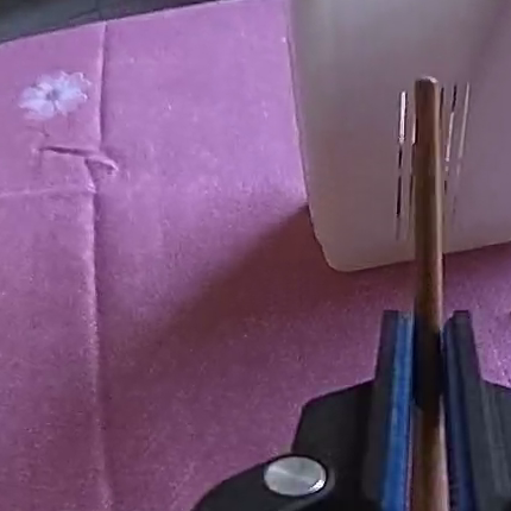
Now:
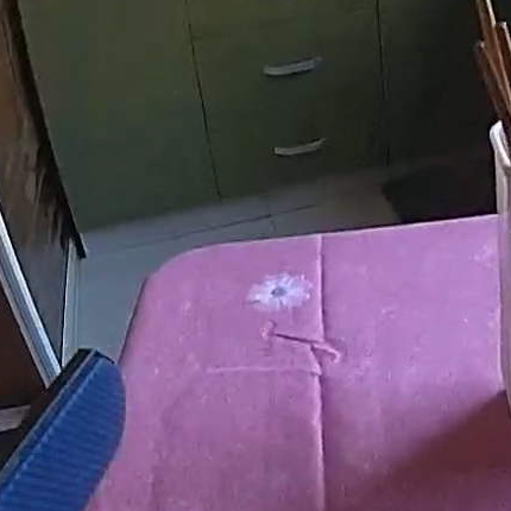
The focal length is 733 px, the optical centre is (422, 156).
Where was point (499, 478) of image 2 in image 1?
[305, 318]
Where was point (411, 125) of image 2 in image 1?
out of view
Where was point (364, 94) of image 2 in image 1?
out of view
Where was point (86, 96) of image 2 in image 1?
out of view
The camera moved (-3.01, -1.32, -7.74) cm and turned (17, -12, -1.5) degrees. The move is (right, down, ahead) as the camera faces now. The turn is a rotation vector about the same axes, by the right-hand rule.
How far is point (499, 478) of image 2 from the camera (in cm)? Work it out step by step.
Same point in image 1: (305, 318)
Lens distortion: too large to triangulate
Estimated depth ≈ 33.3 cm
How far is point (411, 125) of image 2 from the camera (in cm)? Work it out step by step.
Same point in image 1: out of view, so can't triangulate
Estimated depth ≈ 200.7 cm
